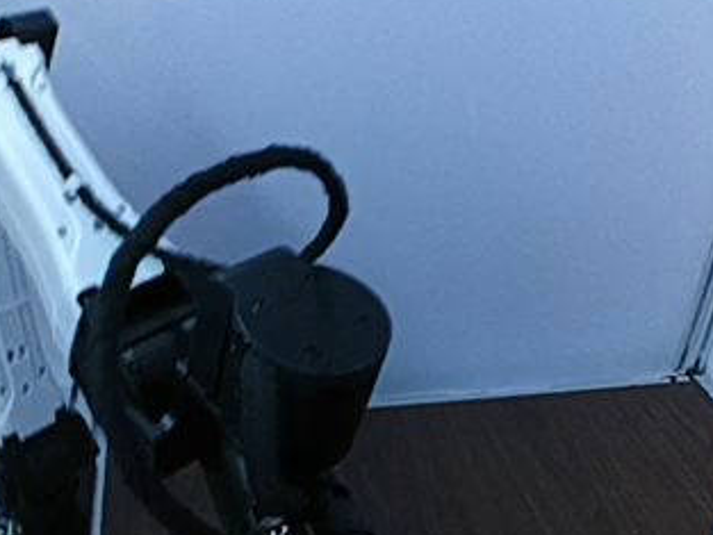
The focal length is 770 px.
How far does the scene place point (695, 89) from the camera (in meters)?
0.771

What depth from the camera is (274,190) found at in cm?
75.1

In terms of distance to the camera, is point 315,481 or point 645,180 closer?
point 315,481

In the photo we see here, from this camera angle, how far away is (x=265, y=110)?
0.712 m

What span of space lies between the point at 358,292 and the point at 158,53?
0.471 m

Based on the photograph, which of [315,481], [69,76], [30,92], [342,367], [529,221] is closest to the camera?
[342,367]

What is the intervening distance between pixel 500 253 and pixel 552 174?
0.343 feet

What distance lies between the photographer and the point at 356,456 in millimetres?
752

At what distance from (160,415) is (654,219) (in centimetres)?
68.8

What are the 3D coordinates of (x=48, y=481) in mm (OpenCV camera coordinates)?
(-247, 159, 564)

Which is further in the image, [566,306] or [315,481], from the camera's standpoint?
[566,306]

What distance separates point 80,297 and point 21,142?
9.5 centimetres

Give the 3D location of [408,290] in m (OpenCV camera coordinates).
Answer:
(0.057, 0.025, 0.835)

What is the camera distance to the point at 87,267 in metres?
0.348

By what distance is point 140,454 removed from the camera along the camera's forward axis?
311 mm

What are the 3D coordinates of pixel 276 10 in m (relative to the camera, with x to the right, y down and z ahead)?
(-0.076, -0.229, 0.667)

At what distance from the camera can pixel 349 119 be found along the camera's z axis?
2.393 feet

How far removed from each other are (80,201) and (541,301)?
621 mm

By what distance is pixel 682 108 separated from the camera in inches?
30.73

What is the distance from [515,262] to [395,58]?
0.895 feet

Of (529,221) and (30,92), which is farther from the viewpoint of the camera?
(529,221)

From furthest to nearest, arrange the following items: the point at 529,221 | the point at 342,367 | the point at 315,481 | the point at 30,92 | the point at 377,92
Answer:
the point at 529,221 > the point at 377,92 > the point at 30,92 > the point at 315,481 > the point at 342,367

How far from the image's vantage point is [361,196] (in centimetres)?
77.2
